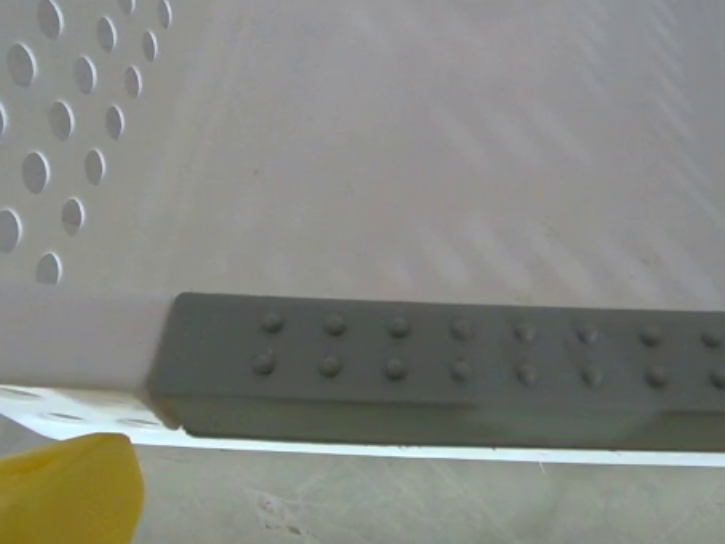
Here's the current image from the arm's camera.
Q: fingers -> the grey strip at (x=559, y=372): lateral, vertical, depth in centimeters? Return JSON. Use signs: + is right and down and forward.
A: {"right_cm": 1.1, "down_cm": -3.0, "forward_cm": -1.5}
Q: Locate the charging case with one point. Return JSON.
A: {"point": null}
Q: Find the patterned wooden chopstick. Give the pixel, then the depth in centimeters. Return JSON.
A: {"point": null, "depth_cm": null}
